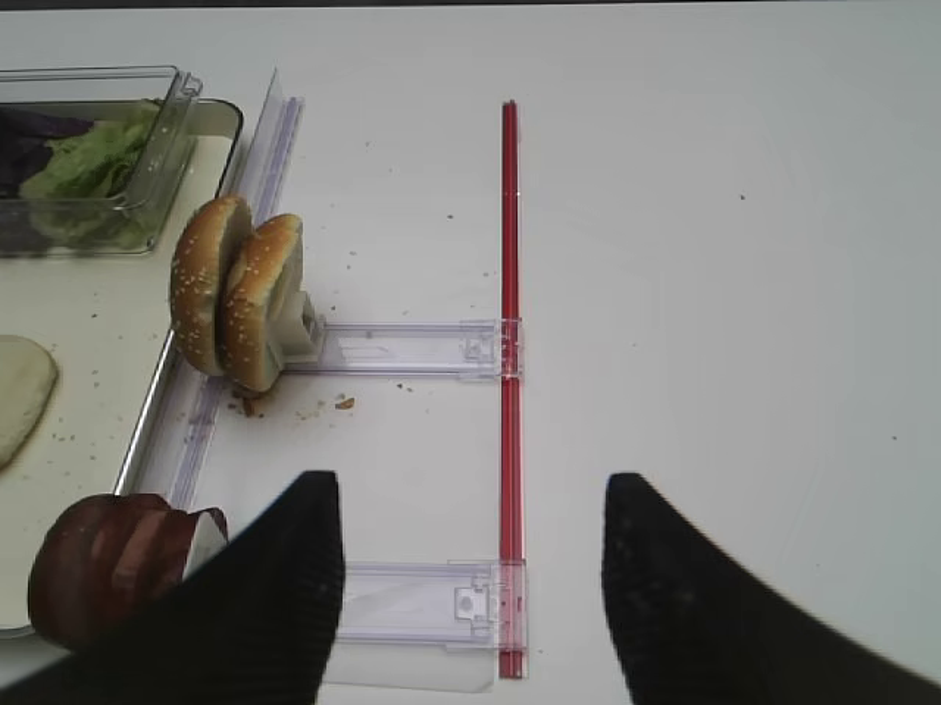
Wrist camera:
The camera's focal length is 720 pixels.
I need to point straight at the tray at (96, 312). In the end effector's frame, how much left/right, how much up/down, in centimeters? Left 21.7 centimetres, then down 7.0 centimetres.
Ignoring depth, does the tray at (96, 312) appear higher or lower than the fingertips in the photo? Higher.
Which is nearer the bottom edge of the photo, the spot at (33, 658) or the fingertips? The spot at (33, 658).
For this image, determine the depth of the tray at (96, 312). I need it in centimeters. ~41.9 centimetres.
